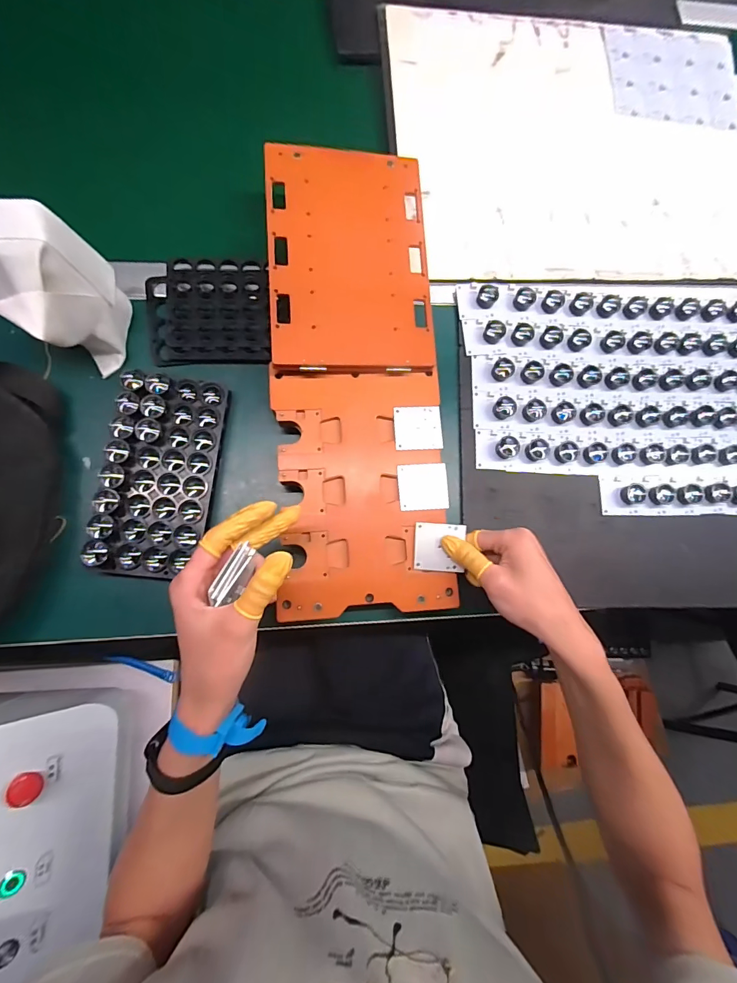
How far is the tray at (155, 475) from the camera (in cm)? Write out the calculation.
Edge pixels: (179, 380), (135, 578)
Physical size ≈ 19.5 cm
Apparent size = sqrt((179 - 135)^2 + (578 - 380)^2) = 203 px
Focal length ≈ 410 px
Depth = focal length * physical size / apparent size = 410 * 19.5 / 203 = 39.4 cm
